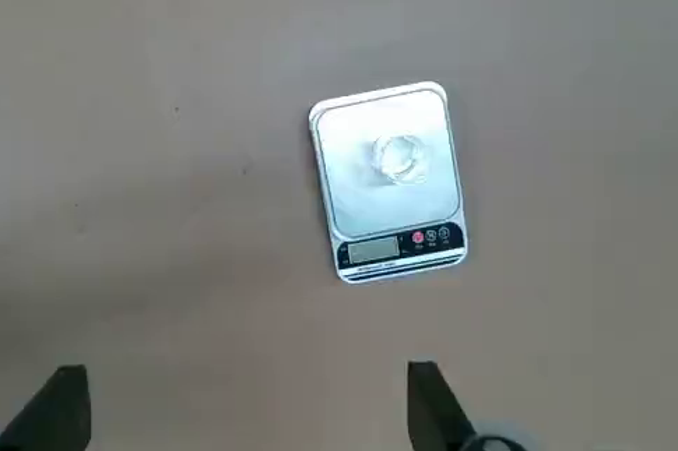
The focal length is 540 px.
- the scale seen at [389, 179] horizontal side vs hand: Right
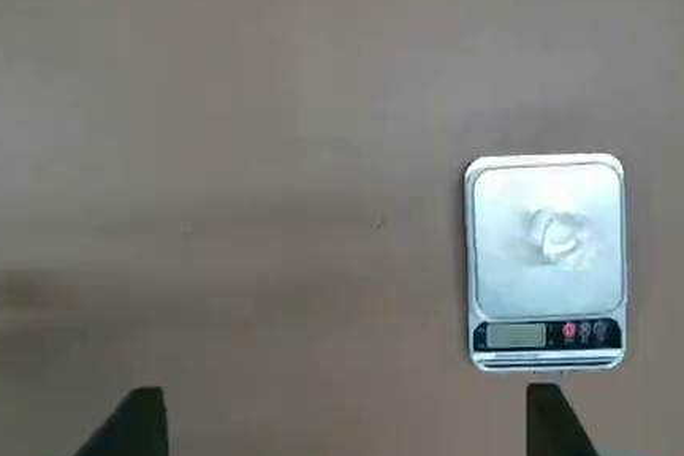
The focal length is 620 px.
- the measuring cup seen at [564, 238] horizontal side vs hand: Right
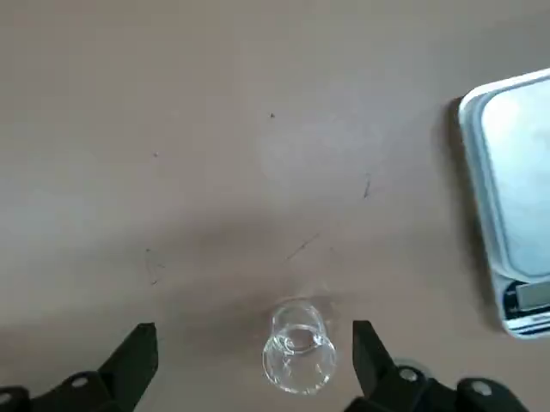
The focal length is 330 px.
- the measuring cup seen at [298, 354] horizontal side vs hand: Right
